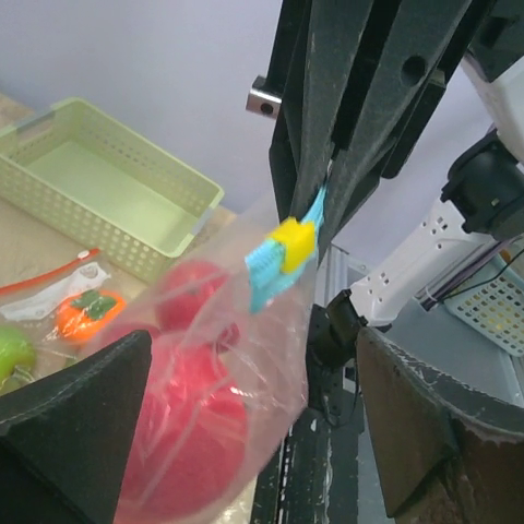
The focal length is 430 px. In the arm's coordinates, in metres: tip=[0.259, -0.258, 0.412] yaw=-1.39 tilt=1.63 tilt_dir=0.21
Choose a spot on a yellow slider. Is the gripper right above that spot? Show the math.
Yellow slider: pixel (296, 242)
Going straight down, the gripper lands at: (252, 337)
Error right in the picture ≈ -0.006 m, ignoring height (the point only appears right of the landing spot because of the viewpoint)
Error up in the picture ≈ 0.003 m
Picture right, in the arm's axes = (cos(yaw), sin(yaw)) = (cos(-1.39), sin(-1.39)) = (0.180, -0.984)
Picture up, in the arm's axes = (-sin(yaw), cos(yaw)) = (0.984, 0.180)
Move = error right · picture right + error up · picture up = -0.006 · (0.180, -0.984) + 0.003 · (0.984, 0.180) = (0.002, 0.006) m
Goal = tip + move = (0.259, -0.258) + (0.002, 0.006) = (0.261, -0.252) m
Distance to move = √(0.002² + 0.006²) = 0.006 m
Lined up (within 0.02 m)? 0.006 < 0.02, so yes
